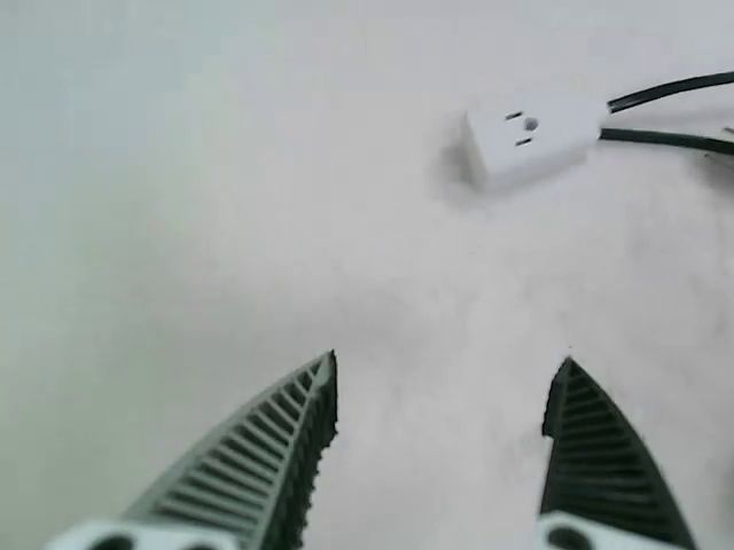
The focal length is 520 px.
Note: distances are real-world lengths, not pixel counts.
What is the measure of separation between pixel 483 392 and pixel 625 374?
4.9cm

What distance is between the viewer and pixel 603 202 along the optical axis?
0.653ft

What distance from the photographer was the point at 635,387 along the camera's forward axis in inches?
7.14

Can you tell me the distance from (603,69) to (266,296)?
16.6 cm

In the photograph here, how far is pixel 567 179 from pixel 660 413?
0.299 feet

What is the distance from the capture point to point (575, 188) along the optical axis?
20.2 cm

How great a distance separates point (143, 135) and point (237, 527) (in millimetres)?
221

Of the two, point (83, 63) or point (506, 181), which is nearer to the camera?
point (506, 181)

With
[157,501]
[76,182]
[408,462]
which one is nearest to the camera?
[157,501]

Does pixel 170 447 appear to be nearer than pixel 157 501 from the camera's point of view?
No

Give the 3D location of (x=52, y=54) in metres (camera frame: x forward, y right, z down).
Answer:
(0.282, -0.171, -0.120)

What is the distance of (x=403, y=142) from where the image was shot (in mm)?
222

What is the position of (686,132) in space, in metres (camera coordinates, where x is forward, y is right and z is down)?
(0.197, 0.121, -0.054)

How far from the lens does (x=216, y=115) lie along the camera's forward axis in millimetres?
247

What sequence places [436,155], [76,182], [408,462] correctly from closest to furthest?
[408,462] → [436,155] → [76,182]

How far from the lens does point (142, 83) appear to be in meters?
0.26

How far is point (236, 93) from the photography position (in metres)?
0.25

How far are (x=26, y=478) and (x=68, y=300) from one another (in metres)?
0.08

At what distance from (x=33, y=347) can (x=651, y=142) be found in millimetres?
276

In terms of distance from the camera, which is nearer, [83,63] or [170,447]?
[170,447]

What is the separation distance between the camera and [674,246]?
0.19 m

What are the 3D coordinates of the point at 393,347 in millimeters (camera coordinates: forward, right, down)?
(204, 11, 29)

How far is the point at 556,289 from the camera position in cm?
19.5
